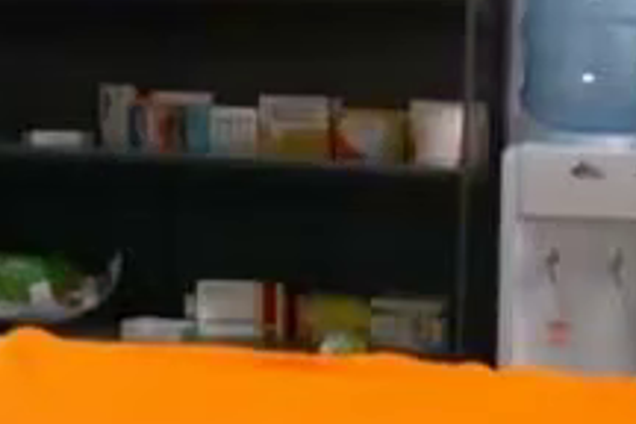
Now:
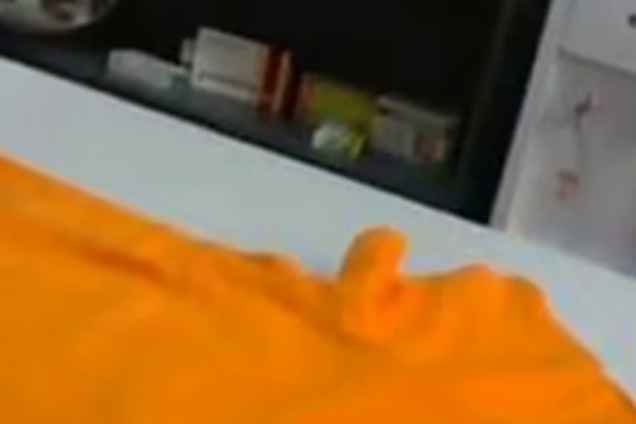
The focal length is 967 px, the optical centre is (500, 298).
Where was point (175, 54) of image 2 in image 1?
[179, 311]
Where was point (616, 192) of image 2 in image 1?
[605, 326]
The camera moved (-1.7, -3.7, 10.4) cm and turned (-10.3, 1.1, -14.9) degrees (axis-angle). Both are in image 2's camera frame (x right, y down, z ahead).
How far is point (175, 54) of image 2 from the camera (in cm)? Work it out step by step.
In image 1: (179, 311)
Lens distortion: small
Without the rotation = (179, 311) rotated by (10.3, -1.1, 14.9) degrees = (182, 49)
Shift in x = 182 - 175 = 7 px, too small to triangulate
Estimated depth ≈ 195.1 cm
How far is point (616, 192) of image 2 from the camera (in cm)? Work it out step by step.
In image 1: (605, 326)
Lens distortion: small
Without the rotation = (605, 326) rotated by (10.3, -1.1, 14.9) degrees = (599, 177)
Shift in x = 599 - 616 = -17 px
Pixels from centre = 599 - 500 = 99 px
Depth = (focal length · move right - pixels from centre · move ahead) / shift = (967 · (-1.7) - 99 · 10.4) / (-17) = (-1643.9 - 1029.6) / (-17) = -2673.5 / (-17) = 157.3 cm
